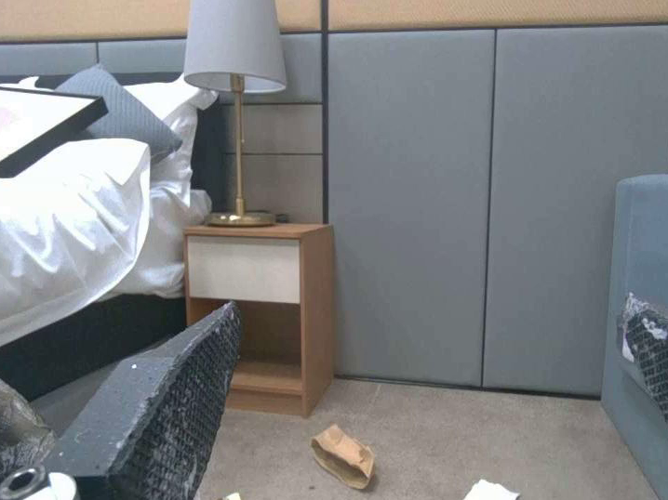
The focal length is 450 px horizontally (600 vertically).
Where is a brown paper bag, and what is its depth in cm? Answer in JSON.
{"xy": [341, 454], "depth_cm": 111.8}
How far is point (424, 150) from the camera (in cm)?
146.9
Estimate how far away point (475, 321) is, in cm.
152.4
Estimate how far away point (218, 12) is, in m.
1.303
